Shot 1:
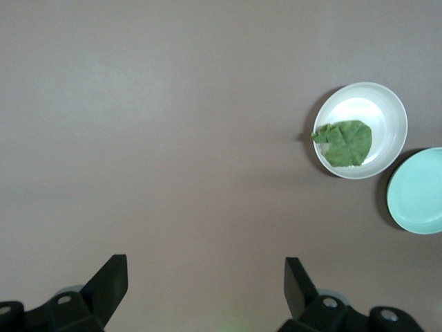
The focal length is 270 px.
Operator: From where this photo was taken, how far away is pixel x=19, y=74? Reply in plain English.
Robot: Seen from the camera, pixel x=19, y=74 lies at a depth of 529 mm.
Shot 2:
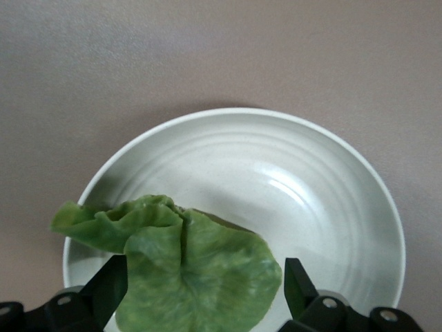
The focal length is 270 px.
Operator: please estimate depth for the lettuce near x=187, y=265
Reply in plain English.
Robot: Along the camera's viewing axis, the lettuce near x=187, y=265 is 154 mm out.
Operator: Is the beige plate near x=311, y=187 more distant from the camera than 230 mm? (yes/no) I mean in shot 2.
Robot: No.
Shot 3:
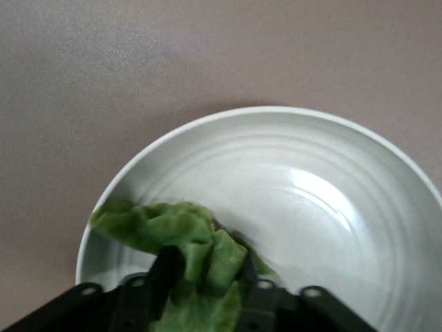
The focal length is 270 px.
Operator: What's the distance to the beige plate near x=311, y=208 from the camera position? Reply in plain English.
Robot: The beige plate near x=311, y=208 has a depth from the camera of 148 mm.
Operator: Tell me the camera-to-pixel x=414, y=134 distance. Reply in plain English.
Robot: Pixel x=414, y=134 sits 146 mm from the camera.
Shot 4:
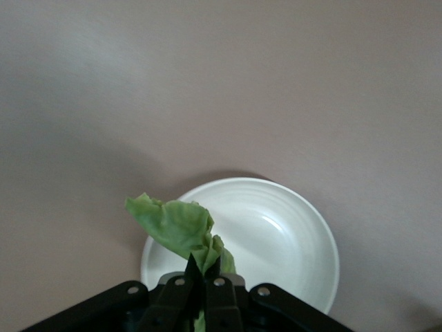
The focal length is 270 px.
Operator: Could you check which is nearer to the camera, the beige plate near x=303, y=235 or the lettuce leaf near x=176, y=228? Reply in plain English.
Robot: From the camera's viewpoint, the closer of the beige plate near x=303, y=235 and the lettuce leaf near x=176, y=228 is the lettuce leaf.
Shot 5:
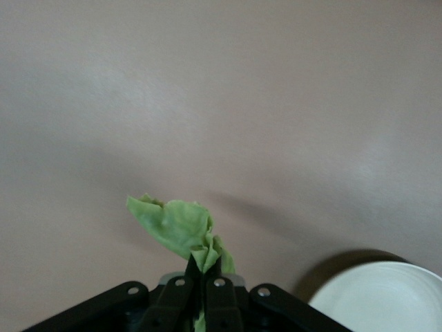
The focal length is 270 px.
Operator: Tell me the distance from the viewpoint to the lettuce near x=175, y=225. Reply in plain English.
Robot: From the viewpoint of this photo, the lettuce near x=175, y=225 is 150 mm away.
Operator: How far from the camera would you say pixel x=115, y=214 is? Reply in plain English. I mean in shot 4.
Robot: The distance from the camera to pixel x=115, y=214 is 285 mm.
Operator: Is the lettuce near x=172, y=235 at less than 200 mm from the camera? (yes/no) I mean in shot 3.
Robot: Yes.
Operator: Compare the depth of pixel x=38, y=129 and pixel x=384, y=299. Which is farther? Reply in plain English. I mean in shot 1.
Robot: Between pixel x=38, y=129 and pixel x=384, y=299, the one lying at greater depth is pixel x=384, y=299.
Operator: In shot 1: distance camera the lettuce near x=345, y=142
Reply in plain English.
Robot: Measured from the camera, the lettuce near x=345, y=142 is 562 mm away.
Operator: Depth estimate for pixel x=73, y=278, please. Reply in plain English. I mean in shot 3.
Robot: Relative to the camera, pixel x=73, y=278 sits at a depth of 164 mm.
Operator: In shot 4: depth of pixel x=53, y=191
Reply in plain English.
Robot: Relative to the camera, pixel x=53, y=191 sits at a depth of 280 mm.
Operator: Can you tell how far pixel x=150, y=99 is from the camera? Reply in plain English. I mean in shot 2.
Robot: Relative to the camera, pixel x=150, y=99 sits at a depth of 157 mm.
